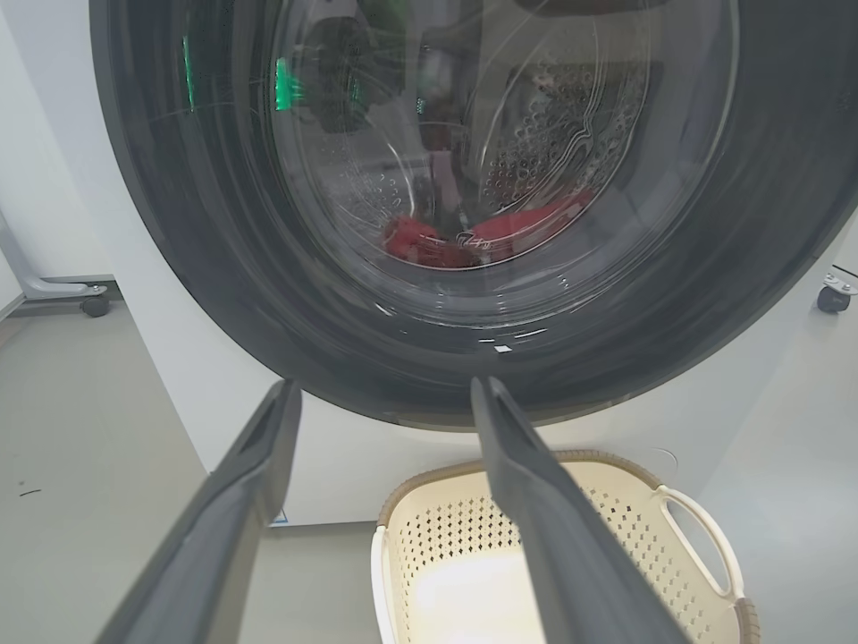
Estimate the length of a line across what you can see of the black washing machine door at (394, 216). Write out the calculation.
True size ≈ 42.0 cm
Edge pixels: (140, 216), (849, 216)
Size in the image = 849 − 140 = 709 px
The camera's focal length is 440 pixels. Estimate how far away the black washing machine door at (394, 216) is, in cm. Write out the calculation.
Distance from the camera = focal length × true size / size in the image = 440 × 42.0 / 709 = 26.1 cm
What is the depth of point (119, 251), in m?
0.308
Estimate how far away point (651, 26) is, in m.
0.273
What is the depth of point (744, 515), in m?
0.503
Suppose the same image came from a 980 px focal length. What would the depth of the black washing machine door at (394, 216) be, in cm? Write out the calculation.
Distance from the camera = focal length × true size / size in the image = 980 × 42.0 / 709 = 58.1 cm
